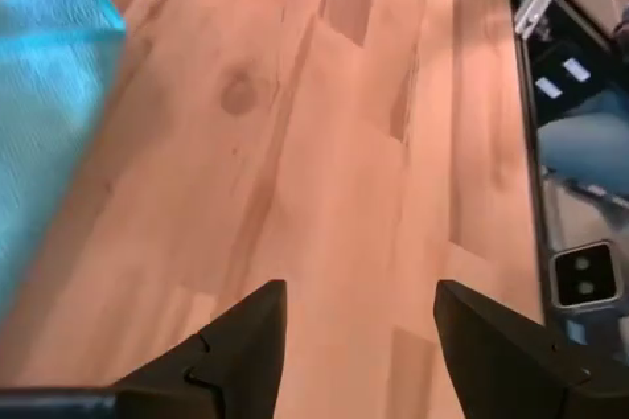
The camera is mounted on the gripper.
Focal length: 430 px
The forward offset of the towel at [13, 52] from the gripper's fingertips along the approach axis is 8.2 cm.
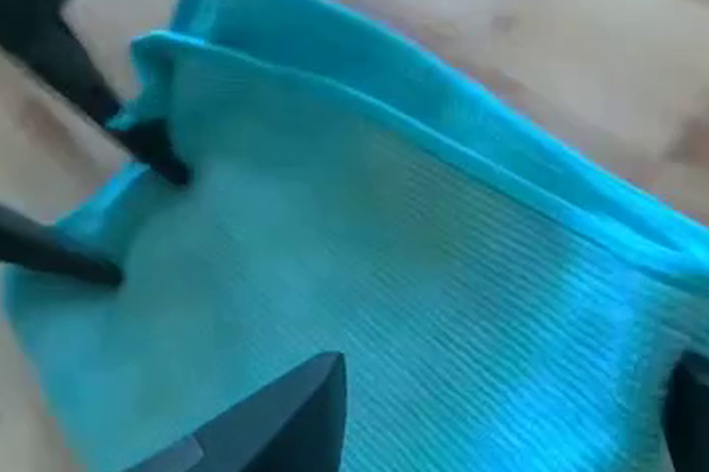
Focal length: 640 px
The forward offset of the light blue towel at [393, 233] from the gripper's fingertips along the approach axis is 5.9 cm.
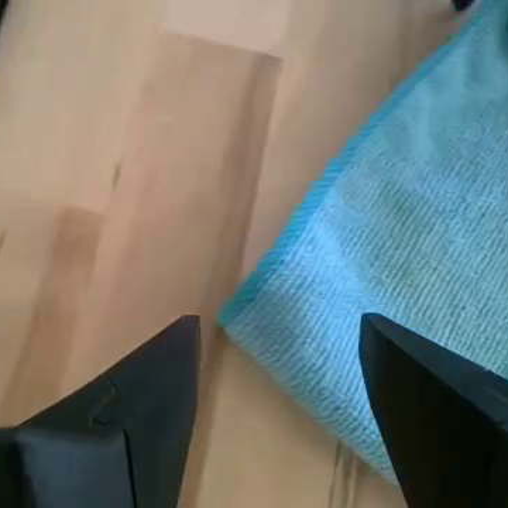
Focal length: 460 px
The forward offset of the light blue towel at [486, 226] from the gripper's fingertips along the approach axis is 4.8 cm.
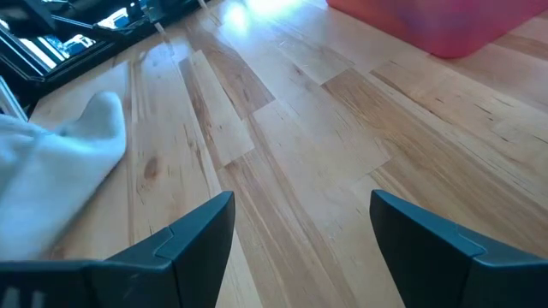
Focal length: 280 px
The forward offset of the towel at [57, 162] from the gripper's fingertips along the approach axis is 15.6 cm.
